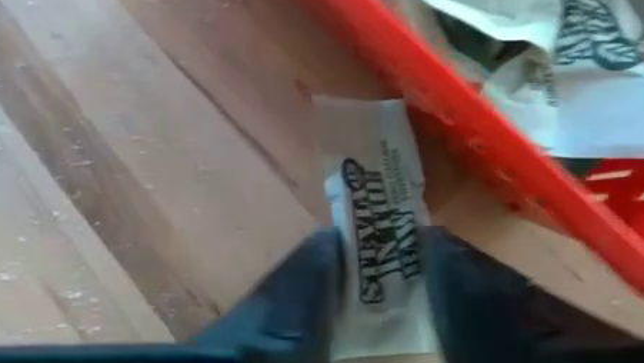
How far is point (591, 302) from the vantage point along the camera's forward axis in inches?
3.74

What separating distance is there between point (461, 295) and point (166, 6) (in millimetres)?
99

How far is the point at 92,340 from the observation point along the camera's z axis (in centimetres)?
10.6

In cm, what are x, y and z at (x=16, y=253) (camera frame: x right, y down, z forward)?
(-7.2, 1.7, 11.2)

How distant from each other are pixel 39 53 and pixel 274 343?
0.349 ft

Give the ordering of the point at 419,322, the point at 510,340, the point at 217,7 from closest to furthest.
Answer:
1. the point at 510,340
2. the point at 419,322
3. the point at 217,7

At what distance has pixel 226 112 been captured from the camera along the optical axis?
0.367 feet

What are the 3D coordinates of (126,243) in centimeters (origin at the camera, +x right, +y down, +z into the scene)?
(-4.5, 1.4, 10.9)

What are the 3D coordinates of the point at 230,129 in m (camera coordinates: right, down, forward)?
(-0.022, -0.013, 0.111)

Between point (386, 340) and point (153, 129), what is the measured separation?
73mm

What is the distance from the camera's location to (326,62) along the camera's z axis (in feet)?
0.364

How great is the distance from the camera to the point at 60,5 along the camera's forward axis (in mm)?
123

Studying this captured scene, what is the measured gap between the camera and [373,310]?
96 millimetres

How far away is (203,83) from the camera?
0.114 meters

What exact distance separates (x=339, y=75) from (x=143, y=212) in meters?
0.056

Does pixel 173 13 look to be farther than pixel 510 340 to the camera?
Yes

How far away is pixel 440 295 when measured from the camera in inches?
3.51

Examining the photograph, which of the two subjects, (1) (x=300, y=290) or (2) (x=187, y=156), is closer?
(1) (x=300, y=290)

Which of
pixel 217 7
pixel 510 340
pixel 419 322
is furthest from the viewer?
pixel 217 7

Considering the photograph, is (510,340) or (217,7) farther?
(217,7)

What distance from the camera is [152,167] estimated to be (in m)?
0.112

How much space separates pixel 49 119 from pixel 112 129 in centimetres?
1.7
